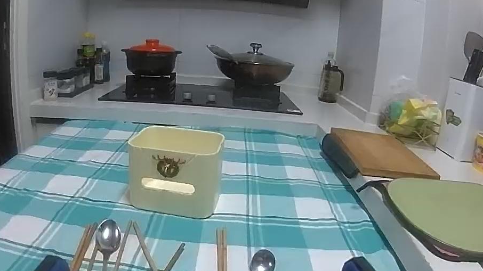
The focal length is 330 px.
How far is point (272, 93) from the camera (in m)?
1.253
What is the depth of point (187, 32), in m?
1.499
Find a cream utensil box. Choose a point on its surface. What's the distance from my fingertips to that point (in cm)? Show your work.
Where the fingertips would meet: pixel (206, 250), depth ≈ 12.9 cm
Cream utensil box: pixel (175, 165), depth ≈ 54.8 cm
Ahead = object depth - fingertip depth = 54.8 - 12.9 = 41.9 cm
Right of the fingertips ≈ -4.8 cm
Down from the fingertips ≈ -2.8 cm
Straight-line distance = √(ahead² + right² + down²) = √(41.9² + (-4.8)² + (-2.8)²) = 42.3 cm
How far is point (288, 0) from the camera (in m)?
1.346
